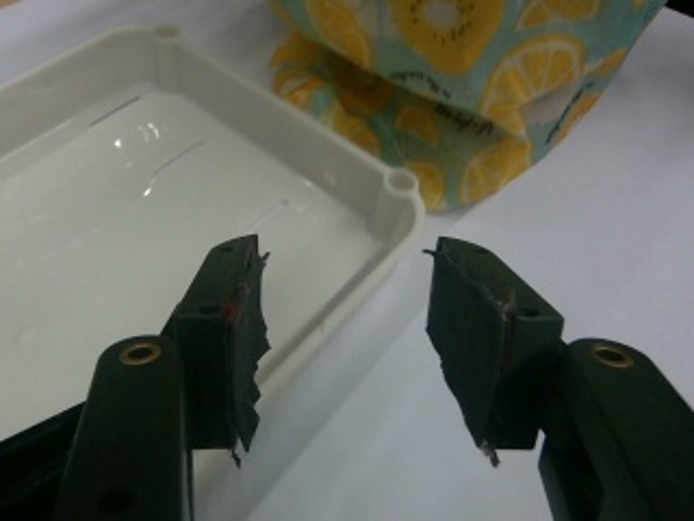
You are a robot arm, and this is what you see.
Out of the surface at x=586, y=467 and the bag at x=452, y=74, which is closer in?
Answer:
The surface at x=586, y=467, by the look of it.
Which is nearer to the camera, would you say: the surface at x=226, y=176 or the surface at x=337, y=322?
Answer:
The surface at x=337, y=322 is closest.
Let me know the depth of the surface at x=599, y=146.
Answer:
I'd estimate 31.7 cm.
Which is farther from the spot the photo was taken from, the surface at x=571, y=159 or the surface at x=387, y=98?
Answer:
the surface at x=571, y=159
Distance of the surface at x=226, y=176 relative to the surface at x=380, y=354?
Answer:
Somewhere around 12.7 cm.
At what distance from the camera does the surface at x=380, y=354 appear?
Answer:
The depth is 21.6 cm.
